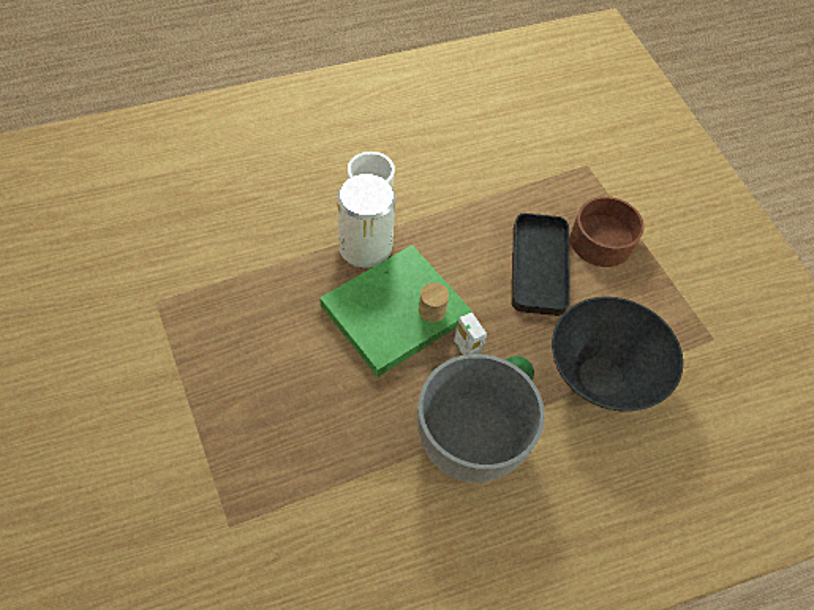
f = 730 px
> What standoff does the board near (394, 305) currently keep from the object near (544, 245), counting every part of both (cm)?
roughly 6.1 cm
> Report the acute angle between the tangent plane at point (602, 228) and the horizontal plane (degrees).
roughly 0 degrees
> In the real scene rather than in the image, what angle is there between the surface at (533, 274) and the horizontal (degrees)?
roughly 0 degrees
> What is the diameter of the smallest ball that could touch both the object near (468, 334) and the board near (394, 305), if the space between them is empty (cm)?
roughly 1.4 cm
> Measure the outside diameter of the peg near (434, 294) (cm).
roughly 3.6 cm
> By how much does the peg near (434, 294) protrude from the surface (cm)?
roughly 3.8 cm
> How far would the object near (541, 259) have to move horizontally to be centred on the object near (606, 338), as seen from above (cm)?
roughly 18.1 cm
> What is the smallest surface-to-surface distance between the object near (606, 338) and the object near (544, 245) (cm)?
roughly 4.3 cm
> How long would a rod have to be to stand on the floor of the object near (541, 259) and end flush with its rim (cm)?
roughly 1.4 cm
